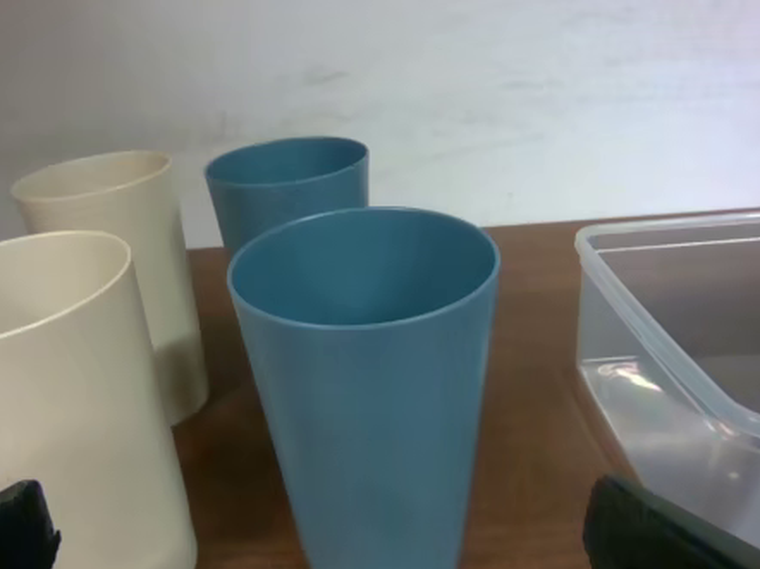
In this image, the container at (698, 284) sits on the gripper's right.
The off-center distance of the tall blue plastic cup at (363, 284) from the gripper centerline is 1.7 cm right.
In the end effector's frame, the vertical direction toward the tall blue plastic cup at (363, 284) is down.
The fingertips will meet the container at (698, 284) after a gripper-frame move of 23.9 cm right, 6.8 cm down and 25.5 cm forward.
